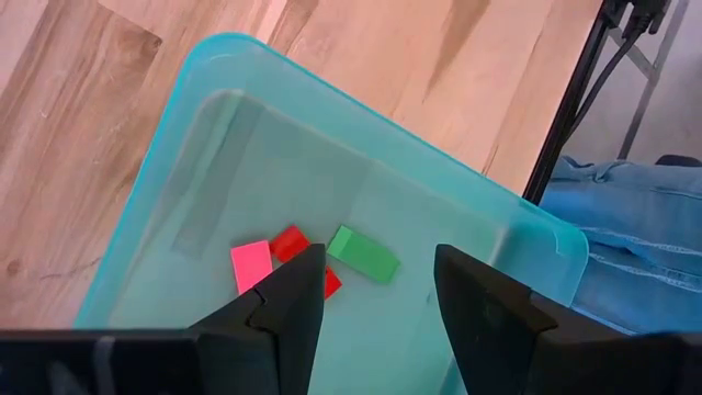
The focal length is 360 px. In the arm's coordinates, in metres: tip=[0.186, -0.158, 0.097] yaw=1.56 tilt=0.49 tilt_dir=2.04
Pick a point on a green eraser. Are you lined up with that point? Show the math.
Green eraser: pixel (352, 248)
Where the gripper would land: (288, 209)
Error right in the picture ≈ 0.040 m
Error up in the picture ≈ -0.028 m
Picture right, in the arm's axes = (cos(yaw), sin(yaw)) = (cos(1.56), sin(1.56)) = (0.011, 1.000)
Picture up, in the arm's axes = (-sin(yaw), cos(yaw)) = (-1.000, 0.011)
Move = error right × picture right + error up × picture up = 0.040 × (0.011, 1.000) + (-0.028) × (-1.000, 0.011) = (0.028, 0.040) m
New position = tip + move = (0.186, -0.158) + (0.028, 0.040) = (0.214, -0.118) m
Length of the move = √(0.028² + 0.040²) = 0.049 m
Lined up (within 0.02 m)? 0.049 ≥ 0.02, so no
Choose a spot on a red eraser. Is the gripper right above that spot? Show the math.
Red eraser: pixel (289, 245)
Where the gripper would land: (288, 209)
Error right in the picture ≈ -0.001 m
Error up in the picture ≈ -0.020 m
Picture right, in the arm's axes = (cos(yaw), sin(yaw)) = (cos(1.56), sin(1.56)) = (0.011, 1.000)
Picture up, in the arm's axes = (-sin(yaw), cos(yaw)) = (-1.000, 0.011)
Move = error right × picture right + error up × picture up = -0.001 × (0.011, 1.000) + (-0.020) × (-1.000, 0.011) = (0.020, -0.001) m
New position = tip + move = (0.186, -0.158) + (0.020, -0.001) = (0.206, -0.159) m
Length of the move = √(0.020² + (-0.001)²) = 0.02002 m
Lined up (within 0.02 m)? 0.02002 ≥ 0.02, so no
